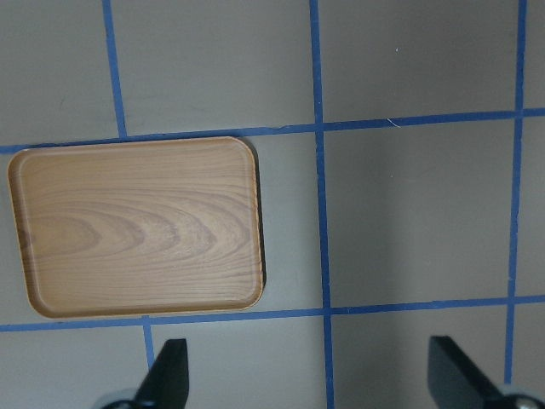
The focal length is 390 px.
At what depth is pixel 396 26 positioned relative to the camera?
1.512 feet

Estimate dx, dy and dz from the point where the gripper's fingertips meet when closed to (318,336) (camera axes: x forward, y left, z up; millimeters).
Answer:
(368, -44, -119)

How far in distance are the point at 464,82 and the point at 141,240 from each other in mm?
445

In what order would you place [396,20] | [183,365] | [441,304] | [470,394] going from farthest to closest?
[441,304], [396,20], [183,365], [470,394]

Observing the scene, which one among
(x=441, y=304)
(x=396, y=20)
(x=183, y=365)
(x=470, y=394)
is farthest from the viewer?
(x=441, y=304)

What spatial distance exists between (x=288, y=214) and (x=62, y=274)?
308 mm

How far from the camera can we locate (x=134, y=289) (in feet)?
1.705

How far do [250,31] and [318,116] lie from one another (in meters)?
0.127

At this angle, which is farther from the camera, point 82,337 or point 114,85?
point 82,337

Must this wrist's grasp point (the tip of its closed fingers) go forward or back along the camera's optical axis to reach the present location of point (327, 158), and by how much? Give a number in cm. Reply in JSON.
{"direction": "forward", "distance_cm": 32.8}

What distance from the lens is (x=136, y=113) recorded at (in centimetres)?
48.2

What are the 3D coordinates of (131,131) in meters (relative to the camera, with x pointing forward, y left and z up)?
(0.486, 0.179, 0.089)

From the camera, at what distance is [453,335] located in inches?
20.70

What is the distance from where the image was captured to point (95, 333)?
0.532 metres

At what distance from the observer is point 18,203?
1.642ft

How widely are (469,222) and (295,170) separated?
23.0 cm

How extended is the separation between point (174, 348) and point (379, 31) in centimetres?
44.0

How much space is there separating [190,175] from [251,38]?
18.0cm

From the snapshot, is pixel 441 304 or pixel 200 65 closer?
pixel 200 65

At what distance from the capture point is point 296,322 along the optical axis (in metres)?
0.526

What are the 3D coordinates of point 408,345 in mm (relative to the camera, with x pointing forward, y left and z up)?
(529, -177, -191)

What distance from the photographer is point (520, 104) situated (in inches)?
18.65

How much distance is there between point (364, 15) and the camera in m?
0.459

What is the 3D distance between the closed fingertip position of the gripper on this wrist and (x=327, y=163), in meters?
0.350

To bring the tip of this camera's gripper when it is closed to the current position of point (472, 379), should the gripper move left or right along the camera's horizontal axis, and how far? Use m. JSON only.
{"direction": "right", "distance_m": 0.046}

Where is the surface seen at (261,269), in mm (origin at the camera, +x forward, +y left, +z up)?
(506, 20, -85)

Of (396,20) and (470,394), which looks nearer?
(470,394)
